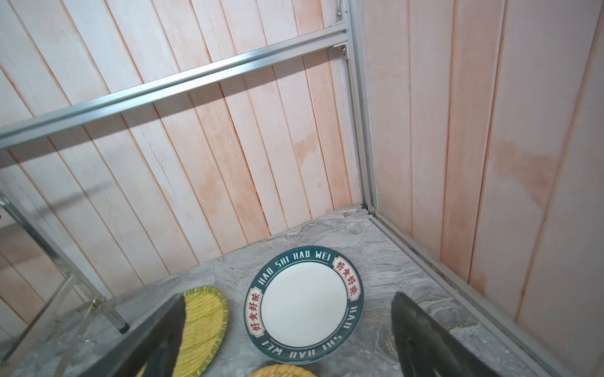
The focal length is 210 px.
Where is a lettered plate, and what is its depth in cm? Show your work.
Position in the image: (304, 306)
Edges: (254, 344), (353, 264)
Apparent size = √((353 - 254)² + (344 - 264)²) = 127 px
Real size ≈ 20.3 cm
Distance = focal length · real size / apparent size = 210 · 20.3 / 127 = 33.6 cm
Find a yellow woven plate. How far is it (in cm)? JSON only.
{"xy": [202, 326], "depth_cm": 38.1}
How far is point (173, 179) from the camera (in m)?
0.493
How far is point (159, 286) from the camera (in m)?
0.520
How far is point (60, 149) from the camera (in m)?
0.439
